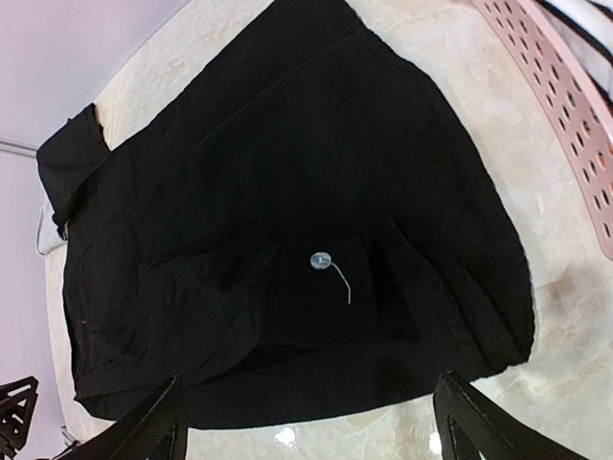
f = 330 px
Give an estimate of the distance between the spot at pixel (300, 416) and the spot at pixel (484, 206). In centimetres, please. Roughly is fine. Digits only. 19
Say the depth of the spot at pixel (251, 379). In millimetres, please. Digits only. 240
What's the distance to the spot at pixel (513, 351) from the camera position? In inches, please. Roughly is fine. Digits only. 5
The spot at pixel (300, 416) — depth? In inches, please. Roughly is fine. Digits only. 8
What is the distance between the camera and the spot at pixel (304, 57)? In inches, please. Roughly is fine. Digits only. 10
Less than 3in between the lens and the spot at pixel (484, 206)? no
